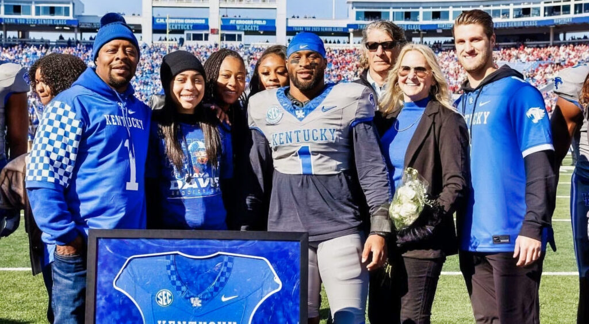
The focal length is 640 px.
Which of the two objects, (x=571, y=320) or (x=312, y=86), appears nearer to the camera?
(x=312, y=86)

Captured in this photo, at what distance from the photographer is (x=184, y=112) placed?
3.56 m

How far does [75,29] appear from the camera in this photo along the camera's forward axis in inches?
2719

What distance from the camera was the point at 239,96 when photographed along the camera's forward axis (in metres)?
4.04

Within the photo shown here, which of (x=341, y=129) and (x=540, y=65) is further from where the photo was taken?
(x=540, y=65)

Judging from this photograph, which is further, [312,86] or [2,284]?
[2,284]

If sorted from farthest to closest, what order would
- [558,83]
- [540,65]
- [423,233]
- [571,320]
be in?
[540,65] > [571,320] > [558,83] > [423,233]

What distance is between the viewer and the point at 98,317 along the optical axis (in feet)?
9.18

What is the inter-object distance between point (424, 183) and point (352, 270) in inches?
22.9

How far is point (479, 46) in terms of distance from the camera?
3543 millimetres

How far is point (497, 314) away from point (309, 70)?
1.66m

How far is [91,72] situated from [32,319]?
110 inches

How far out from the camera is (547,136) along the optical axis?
11.0 feet

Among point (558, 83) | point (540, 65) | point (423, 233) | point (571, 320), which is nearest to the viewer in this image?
point (423, 233)

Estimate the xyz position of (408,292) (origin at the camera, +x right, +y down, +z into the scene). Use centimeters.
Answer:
(61, 70, 345)

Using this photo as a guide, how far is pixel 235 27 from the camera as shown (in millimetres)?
68000

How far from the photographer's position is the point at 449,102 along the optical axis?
3.53 metres

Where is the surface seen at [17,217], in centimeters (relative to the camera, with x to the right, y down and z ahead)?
(-195, 39, 452)

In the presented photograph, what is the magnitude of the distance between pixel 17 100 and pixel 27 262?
3400 mm

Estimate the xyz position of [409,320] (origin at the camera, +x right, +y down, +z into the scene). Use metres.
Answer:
(0.61, 0.84, 3.42)

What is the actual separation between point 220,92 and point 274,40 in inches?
2562

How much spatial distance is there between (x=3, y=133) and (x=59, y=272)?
1.78 meters

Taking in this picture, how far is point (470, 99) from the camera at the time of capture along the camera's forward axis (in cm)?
360
